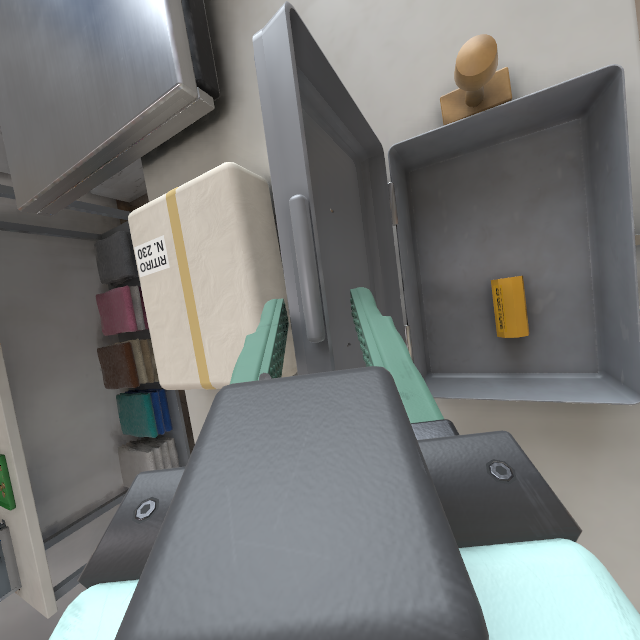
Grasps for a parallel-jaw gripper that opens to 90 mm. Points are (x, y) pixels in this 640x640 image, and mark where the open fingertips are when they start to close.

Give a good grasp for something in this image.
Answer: [[480, 309], [536, 303]]

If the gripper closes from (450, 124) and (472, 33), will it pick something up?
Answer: Yes

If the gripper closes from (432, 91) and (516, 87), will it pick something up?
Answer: Yes

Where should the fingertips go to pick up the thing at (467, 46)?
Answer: [[441, 89], [511, 67]]

